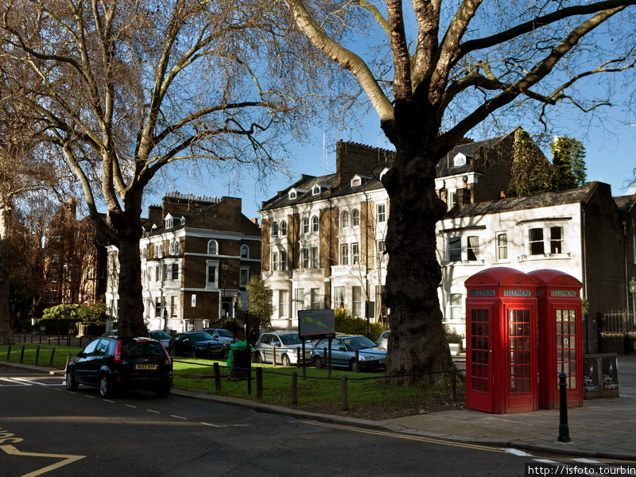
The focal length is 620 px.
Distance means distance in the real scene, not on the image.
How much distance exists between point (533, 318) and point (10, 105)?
17255 mm

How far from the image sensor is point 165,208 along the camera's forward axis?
67.9 metres

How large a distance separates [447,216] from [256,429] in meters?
33.9

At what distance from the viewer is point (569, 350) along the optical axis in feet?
42.2

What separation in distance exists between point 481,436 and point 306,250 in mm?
45142

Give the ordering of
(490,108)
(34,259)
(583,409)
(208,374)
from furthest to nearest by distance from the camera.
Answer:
(34,259)
(208,374)
(490,108)
(583,409)

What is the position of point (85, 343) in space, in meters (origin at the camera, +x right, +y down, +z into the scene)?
(-17.78, 8.06, 46.73)

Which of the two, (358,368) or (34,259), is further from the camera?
(34,259)

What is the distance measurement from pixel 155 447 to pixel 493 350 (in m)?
6.42

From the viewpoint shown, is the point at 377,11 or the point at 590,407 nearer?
the point at 590,407

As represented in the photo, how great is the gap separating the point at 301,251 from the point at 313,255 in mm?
1513

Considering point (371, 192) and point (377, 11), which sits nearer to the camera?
point (377, 11)

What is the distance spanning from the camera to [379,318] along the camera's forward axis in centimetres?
4579

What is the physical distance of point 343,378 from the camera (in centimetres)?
1294

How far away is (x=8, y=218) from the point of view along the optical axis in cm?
3433

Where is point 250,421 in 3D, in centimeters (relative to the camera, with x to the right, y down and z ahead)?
(-135, 368, 1234)

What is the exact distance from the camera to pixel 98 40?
21501 millimetres

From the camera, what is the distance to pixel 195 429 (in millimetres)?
11183

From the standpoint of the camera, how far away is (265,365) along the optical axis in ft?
84.5

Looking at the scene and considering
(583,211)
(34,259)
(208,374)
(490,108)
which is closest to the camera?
(490,108)

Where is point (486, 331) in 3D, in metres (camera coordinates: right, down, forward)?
(3.28, 1.83, 12.10)

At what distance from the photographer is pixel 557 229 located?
37086 millimetres

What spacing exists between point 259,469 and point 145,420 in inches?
202
